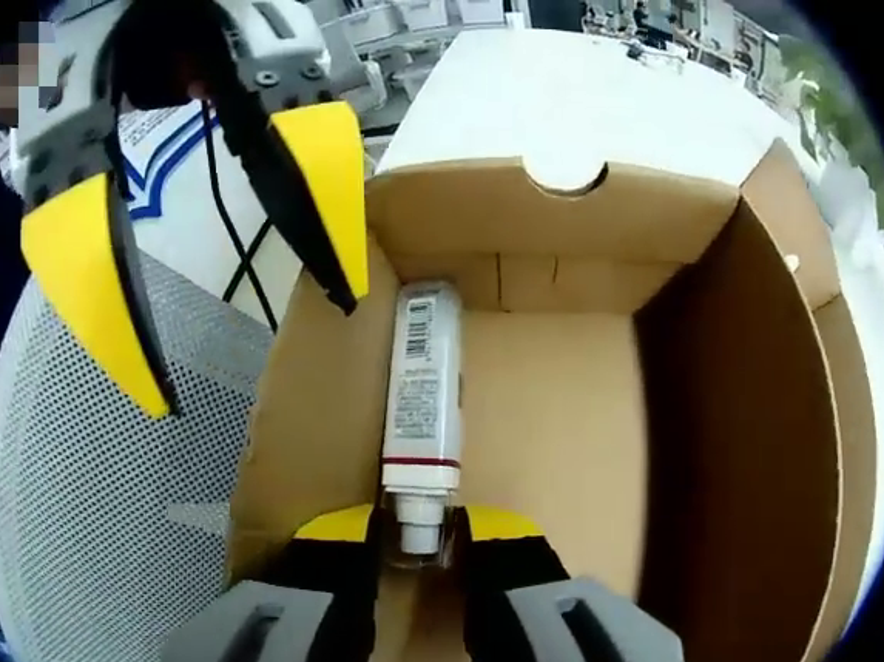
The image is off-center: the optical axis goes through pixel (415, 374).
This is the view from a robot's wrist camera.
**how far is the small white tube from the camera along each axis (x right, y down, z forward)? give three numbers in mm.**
[3, 28, 120]

